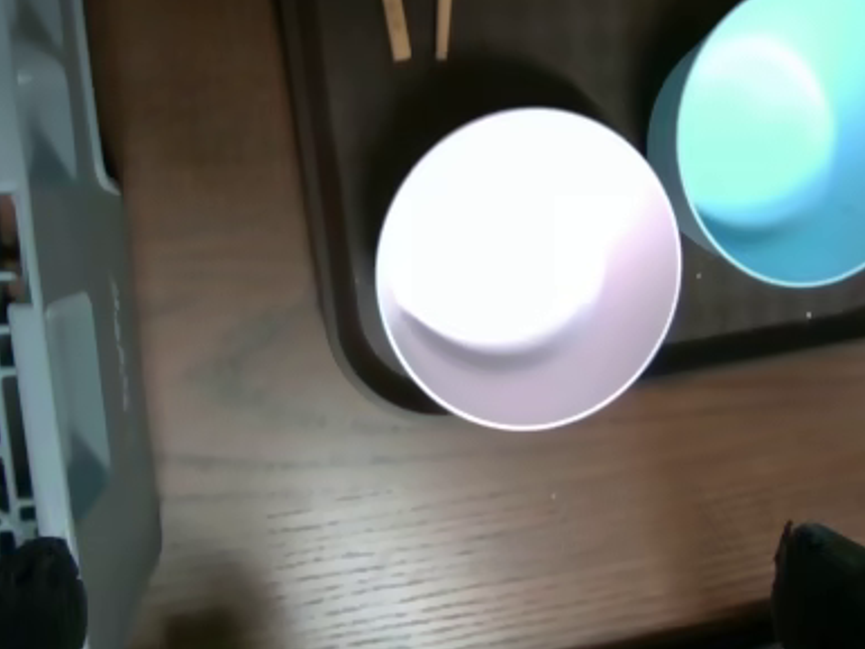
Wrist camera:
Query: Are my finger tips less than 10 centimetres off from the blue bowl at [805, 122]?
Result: No.
